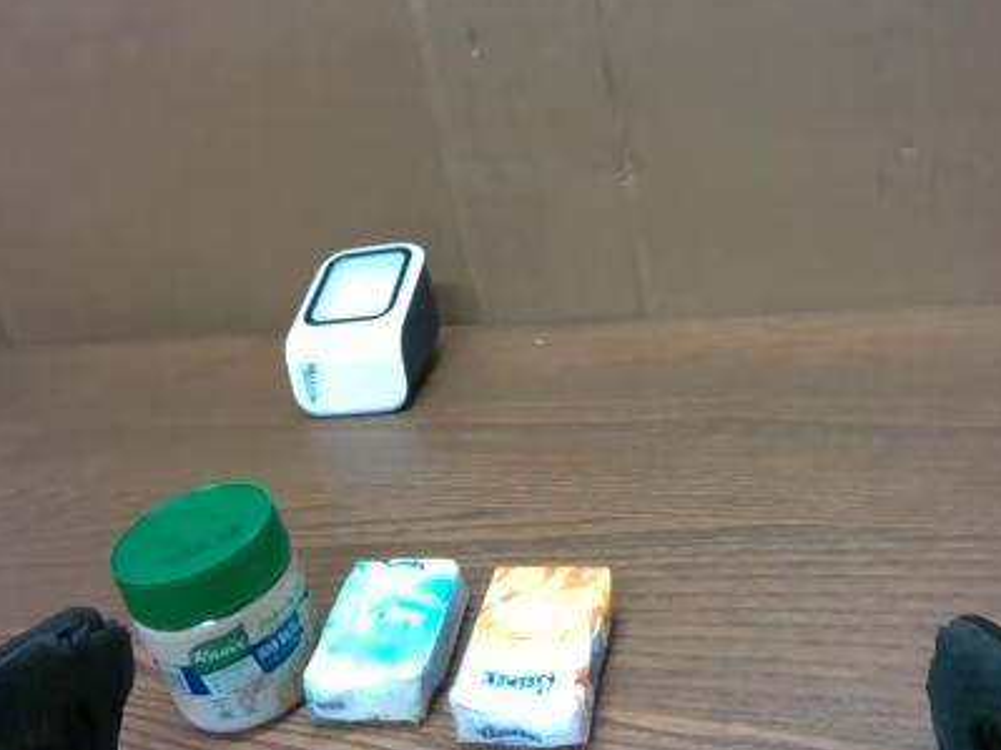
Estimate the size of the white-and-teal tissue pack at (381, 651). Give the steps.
Actual span ≈ 7.2 cm
Edges: (360, 721), (410, 561)
Span in the image = √((410 - 360)² + (721 - 561)²) = 168 px
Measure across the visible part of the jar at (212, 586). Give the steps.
Actual span ≈ 10.0 cm
Edges: (176, 497), (267, 718)
Span in the image = √((267 - 176)² + (718 - 497)²) = 239 px
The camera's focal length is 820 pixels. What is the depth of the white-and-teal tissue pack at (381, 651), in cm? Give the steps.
Depth = focal length × actual span / span in the image = 820 × 7.2 / 168 = 35.1 cm
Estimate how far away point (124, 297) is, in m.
0.840
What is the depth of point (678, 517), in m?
0.418
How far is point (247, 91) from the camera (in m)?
0.684
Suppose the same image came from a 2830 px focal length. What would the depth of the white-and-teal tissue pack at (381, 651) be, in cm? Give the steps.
Depth = focal length × actual span / span in the image = 2830 × 7.2 / 168 = 121.3 cm
